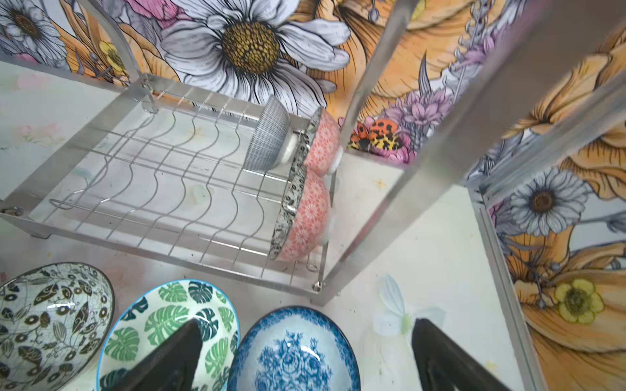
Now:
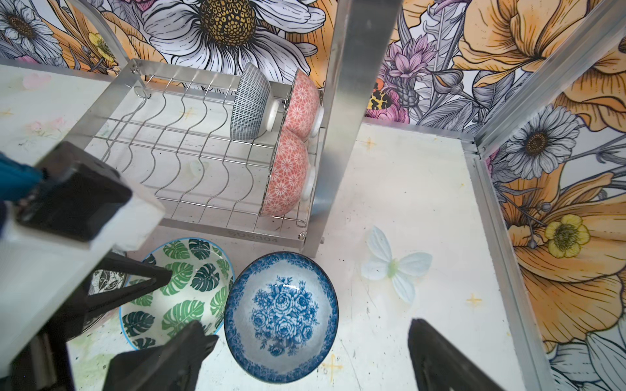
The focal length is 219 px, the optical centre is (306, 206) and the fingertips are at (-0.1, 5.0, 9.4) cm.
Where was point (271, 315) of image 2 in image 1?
[276, 379]
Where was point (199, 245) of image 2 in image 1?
[201, 288]
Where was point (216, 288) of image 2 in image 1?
[214, 339]
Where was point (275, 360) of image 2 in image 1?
out of view
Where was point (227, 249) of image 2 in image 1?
[231, 293]
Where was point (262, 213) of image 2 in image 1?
[276, 258]
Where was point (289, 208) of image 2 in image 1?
[305, 255]
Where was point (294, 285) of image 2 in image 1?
[305, 343]
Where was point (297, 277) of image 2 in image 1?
[308, 333]
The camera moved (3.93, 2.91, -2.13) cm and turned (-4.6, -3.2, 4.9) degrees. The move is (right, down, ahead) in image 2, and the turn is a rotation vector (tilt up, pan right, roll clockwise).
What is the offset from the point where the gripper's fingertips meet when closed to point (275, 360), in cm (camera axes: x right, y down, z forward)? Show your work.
Same point in image 1: out of view, so can't triangulate
Depth ≈ 23.2 cm
Right of the camera ≈ -3.3 cm
Down from the camera ≈ 15.2 cm
From the fingertips = (right, down, depth) - fingertips = (-3.3, 15.2, 23.2) - (-0.1, 5.0, 9.4) = (-3.2, 10.2, 13.8) cm
Between the fingers? no
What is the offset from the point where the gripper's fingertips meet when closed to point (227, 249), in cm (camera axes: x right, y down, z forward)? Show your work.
Same point in image 1: (231, 293)
Lens distortion: small, but non-square pixels can throw off triangulation
Depth ≈ 33.1 cm
Right of the camera ≈ -11.9 cm
Down from the camera ≈ 6.0 cm
From the fingertips = (right, down, depth) - fingertips = (-11.9, 6.0, 33.1) - (-0.1, 5.0, 9.4) = (-11.8, 1.0, 23.7) cm
Between the fingers? no
